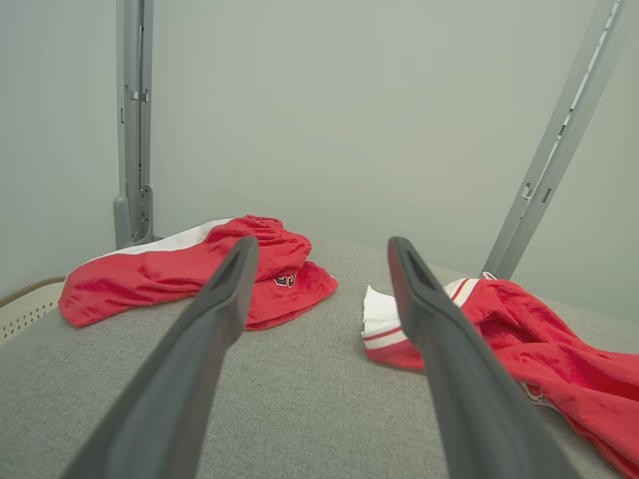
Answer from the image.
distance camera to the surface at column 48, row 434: 0.216 meters.
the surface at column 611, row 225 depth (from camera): 0.743 meters.
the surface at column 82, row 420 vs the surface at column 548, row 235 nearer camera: The surface at column 82, row 420.
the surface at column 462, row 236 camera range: 0.822 meters.
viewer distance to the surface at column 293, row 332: 0.334 meters.
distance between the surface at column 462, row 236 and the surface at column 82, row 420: 0.809 meters.
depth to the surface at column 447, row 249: 0.843 meters.
